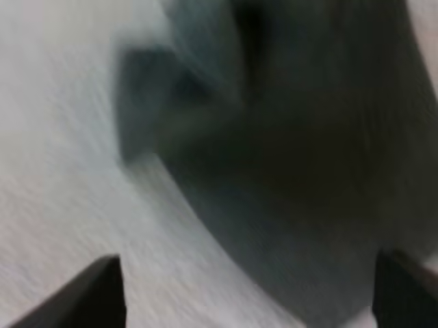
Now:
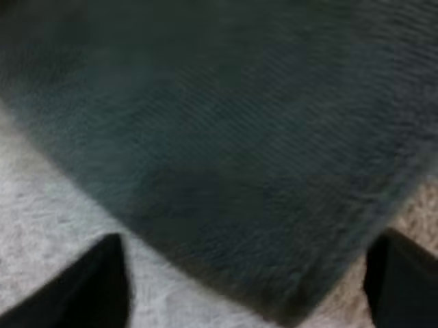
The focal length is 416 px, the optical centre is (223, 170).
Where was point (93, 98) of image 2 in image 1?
[243, 170]
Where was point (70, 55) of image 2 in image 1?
[235, 143]
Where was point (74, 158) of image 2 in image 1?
[222, 200]
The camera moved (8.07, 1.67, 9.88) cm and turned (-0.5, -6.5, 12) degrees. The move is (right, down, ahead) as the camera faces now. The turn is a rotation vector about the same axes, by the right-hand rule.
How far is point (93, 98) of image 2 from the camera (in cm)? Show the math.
Match in image 1: (243, 170)
Lens distortion: small
Without the rotation = (243, 170) rotated by (0.5, 6.5, -12) degrees = (290, 157)
Parallax in x = 290 - 93 = 197 px
Pixels from centre = 290 - 223 = 67 px
Depth = (focal length * move right - pixels from centre * move ahead) / parallax = (416 * 8.07 - 67 * 9.88) / 197 = (3357.12 - 661.96) / 197 = 2695.16 / 197 = 13.7 cm
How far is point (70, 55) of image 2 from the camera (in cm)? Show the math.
Match in image 1: (235, 143)
Lens distortion: small
Without the rotation = (235, 143) rotated by (0.5, 6.5, -12) degrees = (276, 132)
Parallax in x = 276 - 70 = 206 px
Pixels from centre = 276 - 223 = 53 px
Depth = (focal length * move right - pixels from centre * move ahead) / parallax = (416 * 8.07 - 53 * 9.88) / 206 = (3357.12 - 523.64) / 206 = 2833.48 / 206 = 13.8 cm
